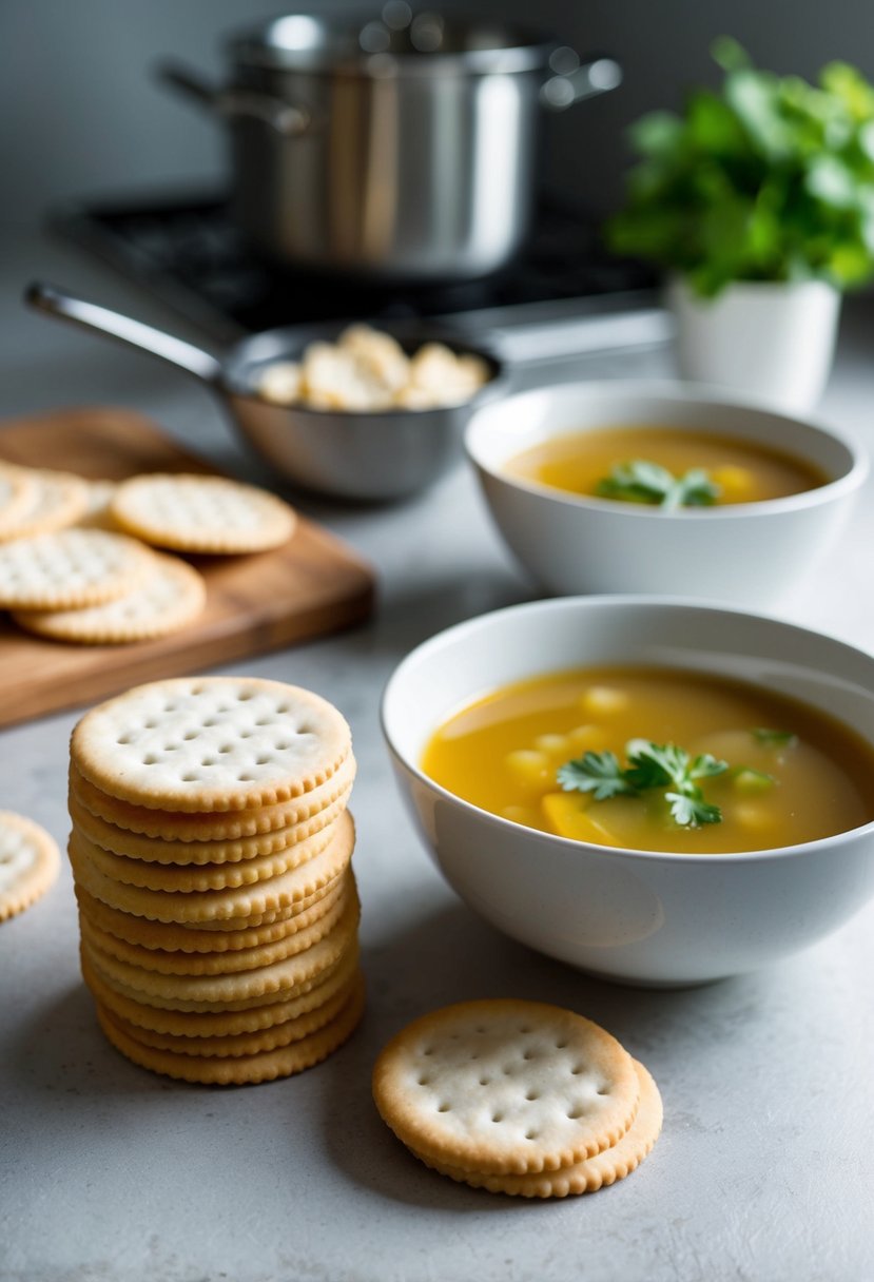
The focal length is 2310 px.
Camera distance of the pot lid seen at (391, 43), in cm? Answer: It's about 155.7 cm away.
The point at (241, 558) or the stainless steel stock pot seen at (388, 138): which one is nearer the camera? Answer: I'd say the point at (241, 558).
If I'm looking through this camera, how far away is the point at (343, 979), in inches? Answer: 32.8 in from the camera.
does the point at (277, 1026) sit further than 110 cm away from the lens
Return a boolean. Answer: false
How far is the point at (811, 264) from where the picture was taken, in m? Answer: About 1.309 m from the camera.
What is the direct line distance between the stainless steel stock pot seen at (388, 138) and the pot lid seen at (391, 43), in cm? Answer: Estimated: 26.2 cm.
